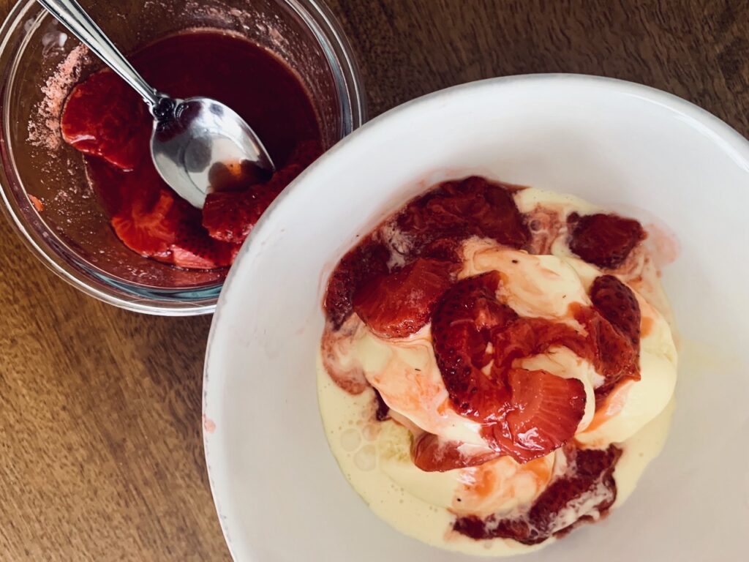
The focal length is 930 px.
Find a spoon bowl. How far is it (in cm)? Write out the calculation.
Position in the image: (203, 145)
Edge pixels: (152, 136), (272, 162)
Span in the image = √((272 - 152)² + (162 - 136)²) = 123 px
Actual span ≈ 4.2 cm
Depth = focal length · actual span / span in the image = 930 · 4.2 / 123 = 31.8 cm
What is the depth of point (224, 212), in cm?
30.4
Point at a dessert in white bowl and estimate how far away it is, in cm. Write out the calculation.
Position in the image: (497, 366)
Edge pixels: (431, 542), (557, 195)
Span in the image = √((557 - 431)² + (542 - 195)²) = 369 px
Actual span ≈ 12.1 cm
Depth = focal length · actual span / span in the image = 930 · 12.1 / 369 = 30.5 cm
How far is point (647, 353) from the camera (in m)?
0.304
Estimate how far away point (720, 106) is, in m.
0.312
